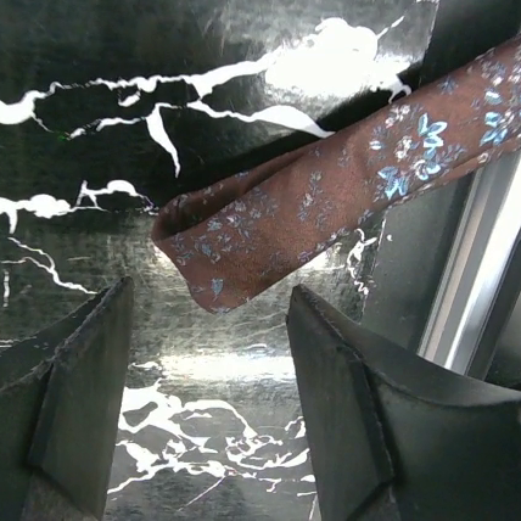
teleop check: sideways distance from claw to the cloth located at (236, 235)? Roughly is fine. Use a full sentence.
With respect to the gripper tips, the lateral displacement of the cloth is 0.01 m right.
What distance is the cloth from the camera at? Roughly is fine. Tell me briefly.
The cloth is at a depth of 0.14 m.
